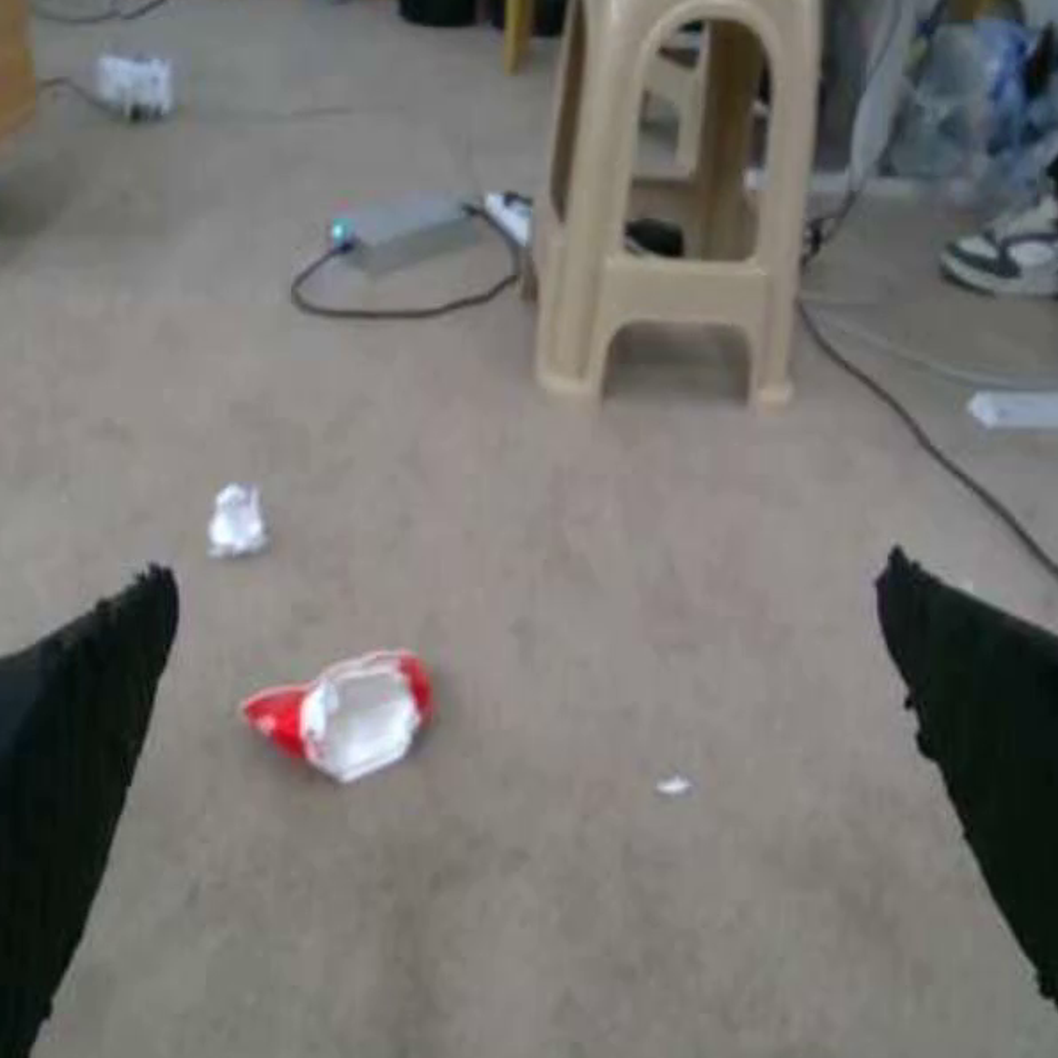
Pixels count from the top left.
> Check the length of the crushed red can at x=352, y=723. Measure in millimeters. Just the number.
133
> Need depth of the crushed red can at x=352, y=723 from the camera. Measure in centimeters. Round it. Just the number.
73
